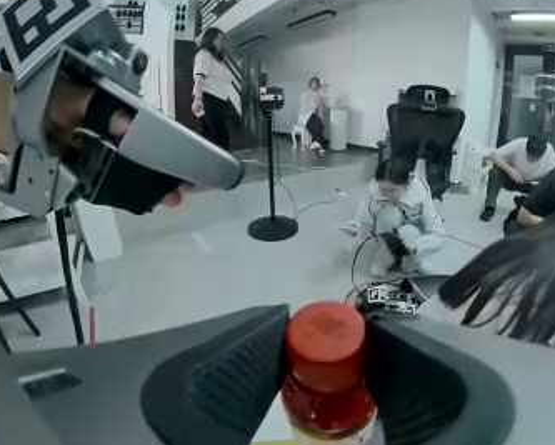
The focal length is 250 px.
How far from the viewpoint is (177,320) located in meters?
1.31

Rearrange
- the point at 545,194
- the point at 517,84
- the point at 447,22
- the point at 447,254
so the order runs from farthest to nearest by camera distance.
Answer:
the point at 517,84, the point at 447,22, the point at 447,254, the point at 545,194

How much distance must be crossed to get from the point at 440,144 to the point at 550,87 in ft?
14.52

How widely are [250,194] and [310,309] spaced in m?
2.38

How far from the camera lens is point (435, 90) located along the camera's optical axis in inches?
47.95

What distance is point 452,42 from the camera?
211.4 centimetres

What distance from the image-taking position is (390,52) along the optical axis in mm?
2827

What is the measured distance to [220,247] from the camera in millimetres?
1953

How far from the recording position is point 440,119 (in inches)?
51.05

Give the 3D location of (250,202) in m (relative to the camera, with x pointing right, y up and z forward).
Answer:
(-0.263, 0.192, 2.485)

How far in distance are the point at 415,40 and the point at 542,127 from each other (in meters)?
3.30

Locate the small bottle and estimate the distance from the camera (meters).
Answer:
(325, 384), 0.101 meters

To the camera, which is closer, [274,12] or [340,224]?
[340,224]

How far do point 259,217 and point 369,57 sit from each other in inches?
116.58

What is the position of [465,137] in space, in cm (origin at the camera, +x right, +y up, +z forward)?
(241.7, 105.4, 254.8)

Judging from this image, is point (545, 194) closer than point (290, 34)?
Yes

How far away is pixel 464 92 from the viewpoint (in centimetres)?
225.3

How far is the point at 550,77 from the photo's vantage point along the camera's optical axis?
2429 mm
